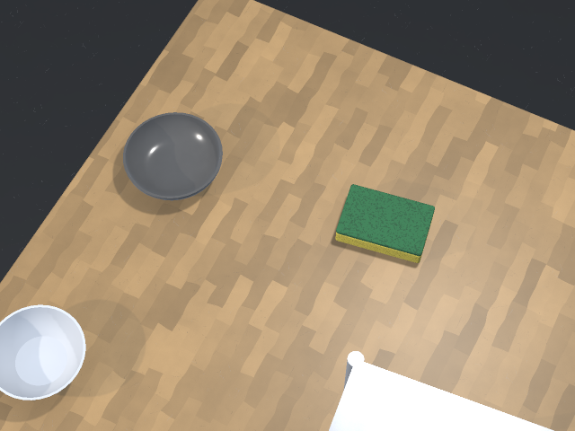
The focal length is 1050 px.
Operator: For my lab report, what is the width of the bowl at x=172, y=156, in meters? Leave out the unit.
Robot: 0.13
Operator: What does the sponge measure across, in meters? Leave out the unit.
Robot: 0.08
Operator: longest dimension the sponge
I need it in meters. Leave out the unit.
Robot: 0.11
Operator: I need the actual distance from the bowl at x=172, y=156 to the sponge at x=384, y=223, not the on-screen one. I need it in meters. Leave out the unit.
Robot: 0.30
